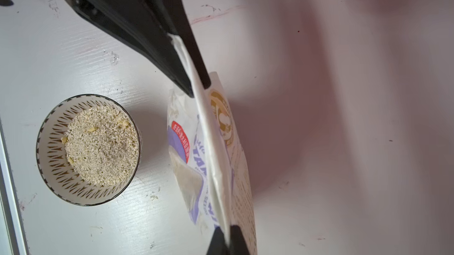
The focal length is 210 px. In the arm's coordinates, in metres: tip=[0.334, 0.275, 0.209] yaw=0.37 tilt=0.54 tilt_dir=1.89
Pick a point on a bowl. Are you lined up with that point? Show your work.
Bowl: pixel (50, 142)
Going straight down, the gripper lands at: (221, 169)
Offset right in the picture ≈ -0.195 m
Offset up in the picture ≈ 0.033 m
Picture right, in the arm's axes = (cos(yaw), sin(yaw)) = (cos(0.37), sin(0.37)) = (0.932, 0.362)
Picture up, in the arm's axes = (-sin(yaw), cos(yaw)) = (-0.362, 0.932)
Move = offset right × picture right + offset up × picture up = -0.195 × (0.932, 0.362) + 0.033 × (-0.362, 0.932) = (-0.194, -0.040) m
Goal = tip + move = (0.334, 0.275) + (-0.194, -0.040) = (0.140, 0.235) m
Length of the move = √((-0.194)² + (-0.040)²) = 0.198 m
Lined up (within 0.02 m)? 0.198 ≥ 0.02, so no
